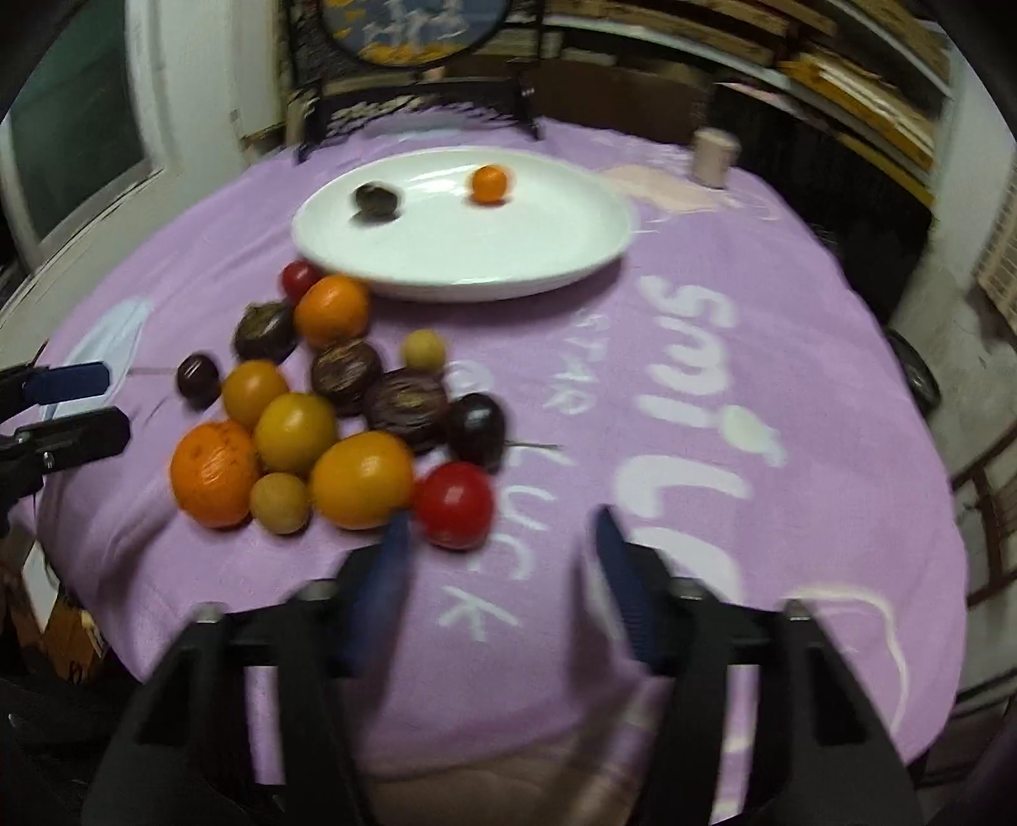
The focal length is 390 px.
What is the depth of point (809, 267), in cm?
30.4
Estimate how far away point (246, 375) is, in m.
0.15
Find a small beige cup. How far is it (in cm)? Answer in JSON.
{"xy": [715, 156], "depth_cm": 40.6}
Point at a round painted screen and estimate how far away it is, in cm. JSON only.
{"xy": [413, 96], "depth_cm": 46.0}
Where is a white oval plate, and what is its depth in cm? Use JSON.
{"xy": [546, 242], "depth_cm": 26.9}
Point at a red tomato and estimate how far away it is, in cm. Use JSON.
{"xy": [456, 504], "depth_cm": 12.6}
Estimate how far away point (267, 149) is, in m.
1.07
